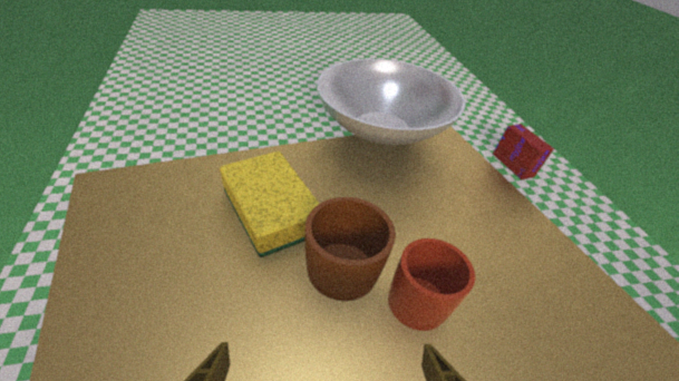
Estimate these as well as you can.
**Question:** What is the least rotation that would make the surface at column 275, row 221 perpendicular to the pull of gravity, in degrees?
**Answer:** 1°

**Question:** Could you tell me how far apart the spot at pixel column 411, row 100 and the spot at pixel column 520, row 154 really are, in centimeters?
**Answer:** 15.3 cm

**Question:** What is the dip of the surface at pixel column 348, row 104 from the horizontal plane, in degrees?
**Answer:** 36°

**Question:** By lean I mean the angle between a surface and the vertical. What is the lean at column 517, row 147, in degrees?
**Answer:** 0°

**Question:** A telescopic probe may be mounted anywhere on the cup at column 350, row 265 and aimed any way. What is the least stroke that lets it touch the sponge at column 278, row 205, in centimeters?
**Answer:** 0.8 cm

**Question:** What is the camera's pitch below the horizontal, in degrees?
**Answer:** 42°

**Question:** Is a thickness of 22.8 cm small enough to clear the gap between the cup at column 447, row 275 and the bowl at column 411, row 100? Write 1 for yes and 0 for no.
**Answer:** 0

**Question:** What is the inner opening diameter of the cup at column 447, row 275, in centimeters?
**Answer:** 4.3 cm

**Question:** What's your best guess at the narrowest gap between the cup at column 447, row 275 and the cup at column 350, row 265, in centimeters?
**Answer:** 0.7 cm

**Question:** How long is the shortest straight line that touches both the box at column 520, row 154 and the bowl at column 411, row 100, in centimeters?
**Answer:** 5.5 cm

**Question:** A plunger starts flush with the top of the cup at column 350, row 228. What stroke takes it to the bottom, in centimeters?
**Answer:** 5.1 cm

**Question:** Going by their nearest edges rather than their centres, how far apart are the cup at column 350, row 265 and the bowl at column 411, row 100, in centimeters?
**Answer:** 11.0 cm

